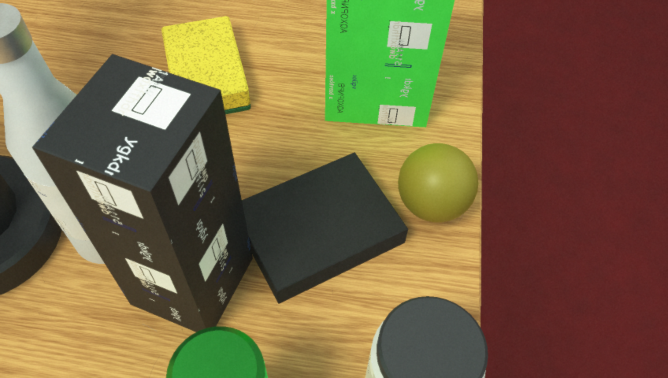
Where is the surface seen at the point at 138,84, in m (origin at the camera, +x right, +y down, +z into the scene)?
(-0.109, -0.058, 0.350)

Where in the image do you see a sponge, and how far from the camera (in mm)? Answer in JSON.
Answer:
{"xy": [209, 58], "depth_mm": 607}

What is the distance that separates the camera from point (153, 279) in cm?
42.1

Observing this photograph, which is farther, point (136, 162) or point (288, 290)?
point (288, 290)

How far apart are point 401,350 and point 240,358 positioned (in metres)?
0.097

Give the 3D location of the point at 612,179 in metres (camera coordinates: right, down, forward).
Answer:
(0.728, -0.026, 1.638)

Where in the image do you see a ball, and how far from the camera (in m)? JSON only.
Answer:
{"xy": [438, 183], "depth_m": 0.494}

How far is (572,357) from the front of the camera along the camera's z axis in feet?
4.497

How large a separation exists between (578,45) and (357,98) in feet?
5.132

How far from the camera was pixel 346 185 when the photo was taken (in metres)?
0.534

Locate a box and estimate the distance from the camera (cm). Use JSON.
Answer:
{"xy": [154, 188], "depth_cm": 31.4}

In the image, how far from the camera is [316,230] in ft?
1.669

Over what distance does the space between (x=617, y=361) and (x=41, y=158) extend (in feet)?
4.436

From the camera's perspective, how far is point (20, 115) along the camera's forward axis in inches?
14.92

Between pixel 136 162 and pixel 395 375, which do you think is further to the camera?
pixel 395 375

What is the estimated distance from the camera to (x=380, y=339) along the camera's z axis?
376mm

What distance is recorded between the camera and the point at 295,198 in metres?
0.525

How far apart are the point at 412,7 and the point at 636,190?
135.3cm

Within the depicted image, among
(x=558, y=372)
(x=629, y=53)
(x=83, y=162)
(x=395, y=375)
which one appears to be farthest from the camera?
(x=629, y=53)

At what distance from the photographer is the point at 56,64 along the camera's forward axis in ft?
2.096
